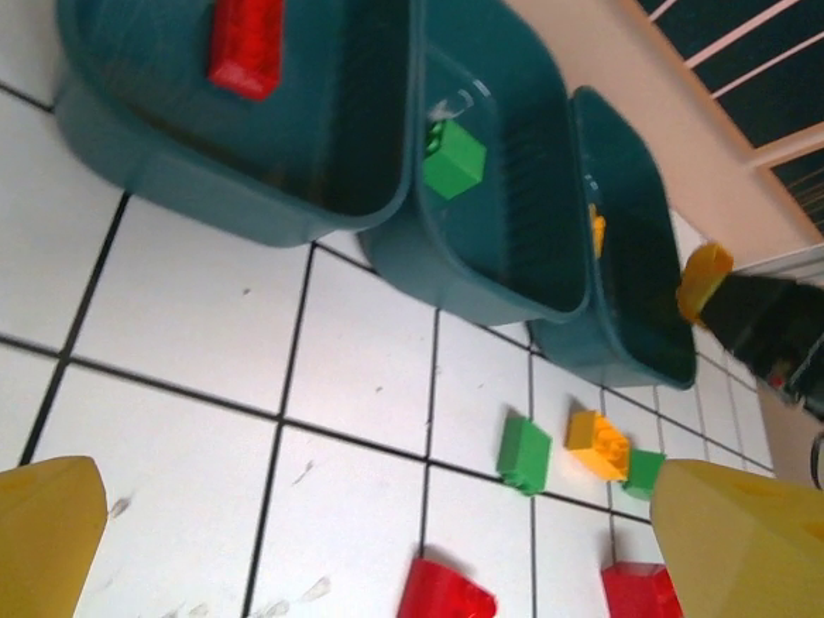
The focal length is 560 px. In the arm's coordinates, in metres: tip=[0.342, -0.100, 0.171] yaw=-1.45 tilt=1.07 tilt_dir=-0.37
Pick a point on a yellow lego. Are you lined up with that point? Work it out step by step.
Yellow lego: at (596, 442)
Where the gripper would land if lowered straight down: (89, 509)
Error right in the image ≈ 0.332 m
Error up in the image ≈ 0.053 m
Image right, in the arm's axes = (cos(yaw), sin(yaw)) = (cos(-1.45), sin(-1.45)) = (0.121, -0.993)
Image up, in the arm's axes = (-sin(yaw), cos(yaw)) = (0.993, 0.121)
Move = error right · image right + error up · image up = 0.332 · (0.121, -0.993) + 0.053 · (0.993, 0.121) = (0.093, -0.323) m
Target = tip + move = (0.342, -0.100) + (0.093, -0.323) = (0.435, -0.423) m
Length of the move = √(0.093² + (-0.323)²) = 0.336 m
Lined up (within 0.02 m)? 0.336 ≥ 0.02, so no
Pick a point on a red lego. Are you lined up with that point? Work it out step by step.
Red lego: at (249, 19)
Where the gripper would land if lowered straight down: (89, 509)
Error right in the image ≈ 0.023 m
Error up in the image ≈ 0.243 m
Image right, in the arm's axes = (cos(yaw), sin(yaw)) = (cos(-1.45), sin(-1.45)) = (0.121, -0.993)
Image up, in the arm's axes = (-sin(yaw), cos(yaw)) = (0.993, 0.121)
Move = error right · image right + error up · image up = 0.023 · (0.121, -0.993) + 0.243 · (0.993, 0.121) = (0.244, 0.007) m
Target = tip + move = (0.342, -0.100) + (0.244, 0.007) = (0.586, -0.093) m
Length of the move = √(0.244² + 0.007²) = 0.244 m
Lined up (within 0.02 m)? 0.244 ≥ 0.02, so no
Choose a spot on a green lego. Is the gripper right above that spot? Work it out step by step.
Green lego: at (524, 442)
Where the gripper would land if lowered straight down: (89, 509)
Error right in the image ≈ 0.252 m
Error up in the image ≈ 0.047 m
Image right, in the arm's axes = (cos(yaw), sin(yaw)) = (cos(-1.45), sin(-1.45)) = (0.121, -0.993)
Image up, in the arm's axes = (-sin(yaw), cos(yaw)) = (0.993, 0.121)
Move = error right · image right + error up · image up = 0.252 · (0.121, -0.993) + 0.047 · (0.993, 0.121) = (0.077, -0.245) m
Target = tip + move = (0.342, -0.100) + (0.077, -0.245) = (0.419, -0.345) m
Length of the move = √(0.077² + (-0.245)²) = 0.257 m
Lined up (within 0.02 m)? 0.257 ≥ 0.02, so no
